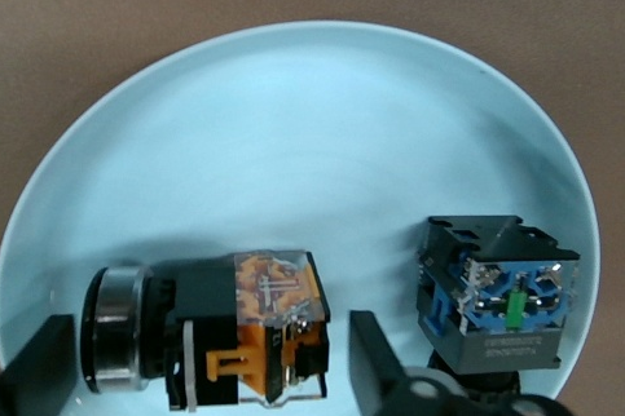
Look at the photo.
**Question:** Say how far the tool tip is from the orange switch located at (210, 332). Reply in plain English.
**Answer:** The fingertips are 36 millimeters from the orange switch located at (210, 332).

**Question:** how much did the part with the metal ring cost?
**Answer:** Can't tell its price from the photo.

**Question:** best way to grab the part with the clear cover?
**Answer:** Grip it gently around the solid black body or metal ring, and avoid squeezing the clear cover.

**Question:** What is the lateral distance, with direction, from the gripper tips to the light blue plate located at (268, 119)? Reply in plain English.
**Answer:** 17 millimeters right, roughly.

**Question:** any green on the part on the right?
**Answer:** Yes, a small green piece.

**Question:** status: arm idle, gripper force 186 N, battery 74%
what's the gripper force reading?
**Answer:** 186 N

